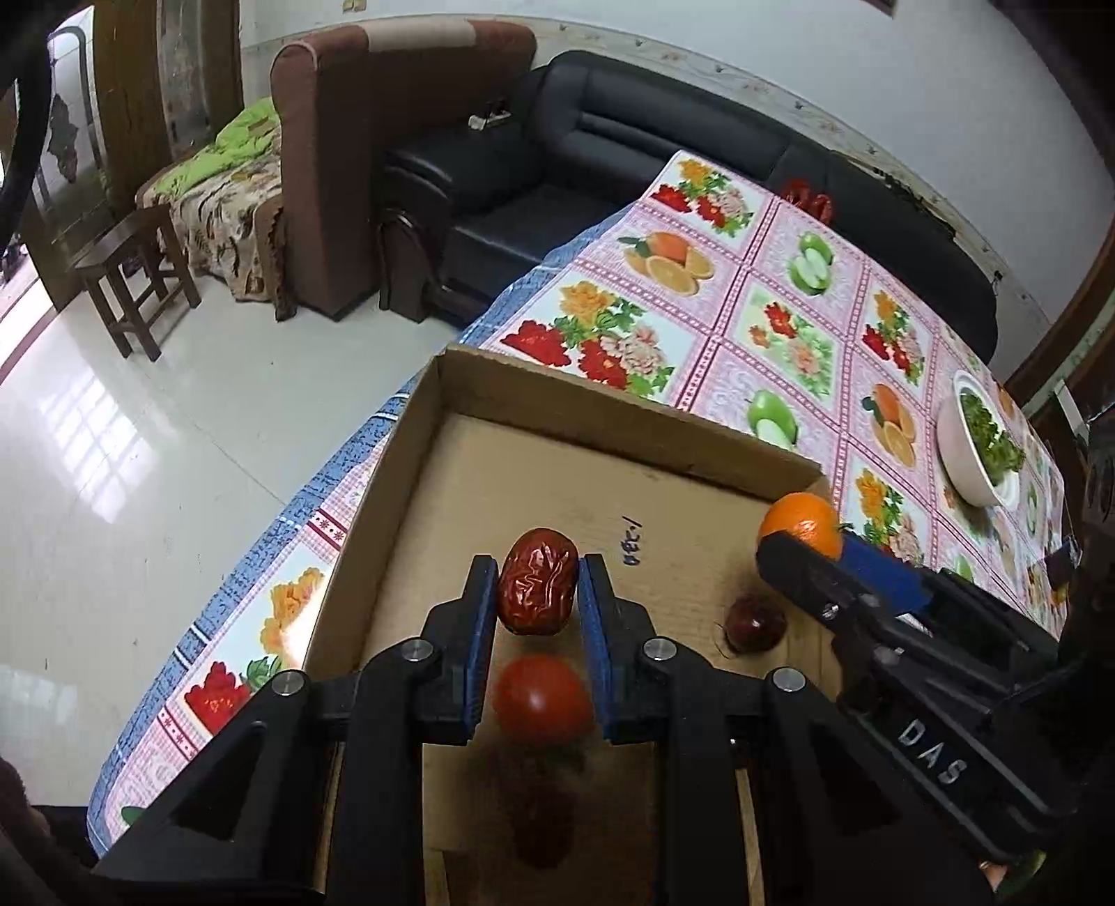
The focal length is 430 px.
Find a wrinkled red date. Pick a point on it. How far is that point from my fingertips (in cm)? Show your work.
Where the fingertips would meet: pixel (535, 568), depth ≈ 13.1 cm
Wrinkled red date: pixel (538, 593), depth ≈ 11.1 cm
Forward = object depth - fingertip depth = 11.1 - 13.1 = -2.0 cm
Right of the fingertips ≈ 0.1 cm
Down from the fingertips ≈ 0.2 cm
Straight-line distance = √(forward² + right² + down²) = √((-2.0)² + 0.1² + 0.2²) = 2.0 cm
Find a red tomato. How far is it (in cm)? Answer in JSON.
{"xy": [542, 701], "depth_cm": 11.7}
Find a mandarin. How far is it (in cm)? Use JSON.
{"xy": [801, 529], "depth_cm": 12.6}
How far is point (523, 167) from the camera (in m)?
1.039
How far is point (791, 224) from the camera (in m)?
0.331
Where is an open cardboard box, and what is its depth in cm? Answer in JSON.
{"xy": [557, 397], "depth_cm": 18.4}
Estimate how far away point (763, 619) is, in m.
0.152
